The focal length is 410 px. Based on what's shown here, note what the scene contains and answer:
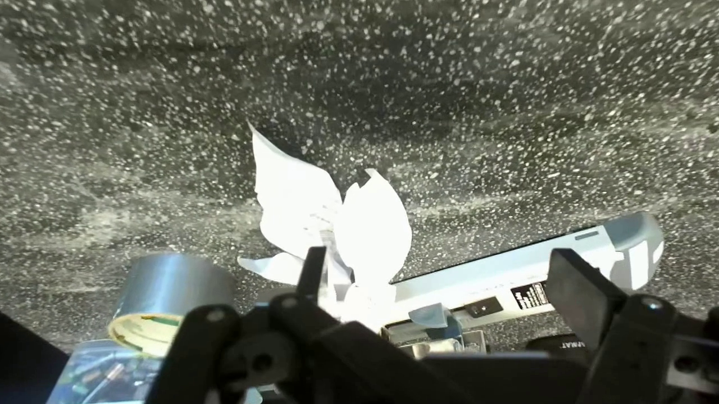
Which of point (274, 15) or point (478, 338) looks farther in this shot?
point (478, 338)

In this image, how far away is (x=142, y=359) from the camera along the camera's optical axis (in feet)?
1.342

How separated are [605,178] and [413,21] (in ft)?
0.539

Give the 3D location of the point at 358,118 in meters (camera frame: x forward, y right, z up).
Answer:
(0.217, -0.001, 0.045)

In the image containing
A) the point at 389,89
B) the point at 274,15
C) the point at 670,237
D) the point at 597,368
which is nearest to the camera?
the point at 597,368

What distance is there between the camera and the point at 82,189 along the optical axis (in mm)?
253

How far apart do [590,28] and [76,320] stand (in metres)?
0.461

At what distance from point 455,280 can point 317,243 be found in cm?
12.5

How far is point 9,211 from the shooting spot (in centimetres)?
26.6

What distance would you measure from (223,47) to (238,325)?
0.132m

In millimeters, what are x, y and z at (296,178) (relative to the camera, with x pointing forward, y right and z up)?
(231, -36, 14)

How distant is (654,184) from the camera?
0.261 metres

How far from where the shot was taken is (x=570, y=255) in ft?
0.488

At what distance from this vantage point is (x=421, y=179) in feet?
0.832

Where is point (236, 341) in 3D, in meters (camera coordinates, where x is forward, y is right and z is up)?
(0.105, -0.032, -0.035)

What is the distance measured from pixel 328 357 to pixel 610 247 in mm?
265

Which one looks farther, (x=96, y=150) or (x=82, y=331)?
(x=82, y=331)

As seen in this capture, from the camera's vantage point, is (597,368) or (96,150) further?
(96,150)

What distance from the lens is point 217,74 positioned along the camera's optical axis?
0.195 m

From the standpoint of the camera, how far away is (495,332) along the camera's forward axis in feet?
1.397

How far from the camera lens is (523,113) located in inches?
8.53

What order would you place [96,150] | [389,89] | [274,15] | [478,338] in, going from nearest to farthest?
[274,15] < [389,89] < [96,150] < [478,338]

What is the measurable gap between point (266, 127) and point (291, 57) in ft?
0.146
